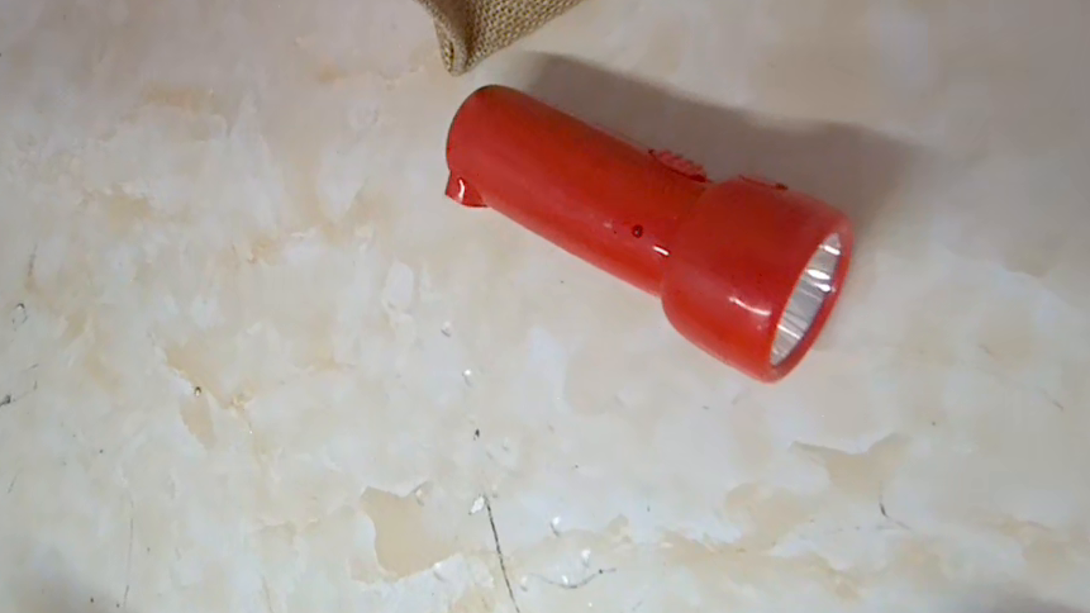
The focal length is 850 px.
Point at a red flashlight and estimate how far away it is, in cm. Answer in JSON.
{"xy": [734, 246], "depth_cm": 21.0}
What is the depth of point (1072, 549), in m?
0.200
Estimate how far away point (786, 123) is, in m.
0.251
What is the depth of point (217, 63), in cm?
38.9
